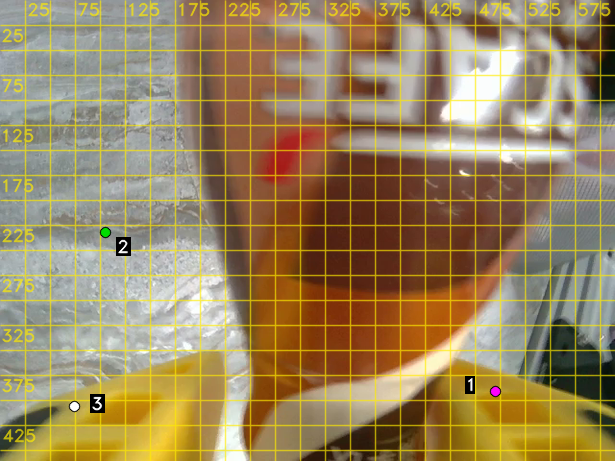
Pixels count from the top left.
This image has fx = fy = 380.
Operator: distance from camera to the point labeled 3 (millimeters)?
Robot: 64 mm.
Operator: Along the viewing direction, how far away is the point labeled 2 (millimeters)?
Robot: The point labeled 2 sits about 304 mm away.
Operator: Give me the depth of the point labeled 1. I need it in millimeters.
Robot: Depth: 69 mm.
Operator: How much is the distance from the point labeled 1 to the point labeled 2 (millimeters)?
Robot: About 311 mm, straight-line.
